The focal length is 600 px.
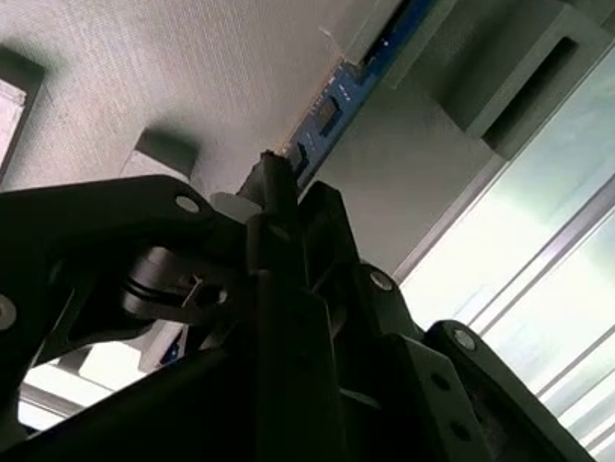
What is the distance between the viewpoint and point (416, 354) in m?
0.098

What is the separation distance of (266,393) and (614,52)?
148 millimetres

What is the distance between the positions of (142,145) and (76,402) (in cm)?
12.0

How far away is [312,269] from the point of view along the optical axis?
0.134m

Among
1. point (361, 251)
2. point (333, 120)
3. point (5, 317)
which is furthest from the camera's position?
point (361, 251)

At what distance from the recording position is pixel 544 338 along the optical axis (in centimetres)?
22.3

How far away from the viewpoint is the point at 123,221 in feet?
0.325

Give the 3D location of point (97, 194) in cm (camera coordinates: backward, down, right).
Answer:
(-10.2, -0.7, -3.7)

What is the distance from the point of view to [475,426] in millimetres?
88

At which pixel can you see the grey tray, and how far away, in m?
(70,8), 0.148 m

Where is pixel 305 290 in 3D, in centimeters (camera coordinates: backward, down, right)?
(-10.1, 1.0, 0.0)

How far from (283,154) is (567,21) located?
75mm

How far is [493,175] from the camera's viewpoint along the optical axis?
0.615 feet

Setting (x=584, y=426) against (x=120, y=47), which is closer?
(x=120, y=47)

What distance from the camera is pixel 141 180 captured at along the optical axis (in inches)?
4.47

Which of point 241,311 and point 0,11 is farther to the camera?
point 0,11

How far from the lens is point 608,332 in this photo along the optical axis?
8.77 inches

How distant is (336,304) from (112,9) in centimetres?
9.5
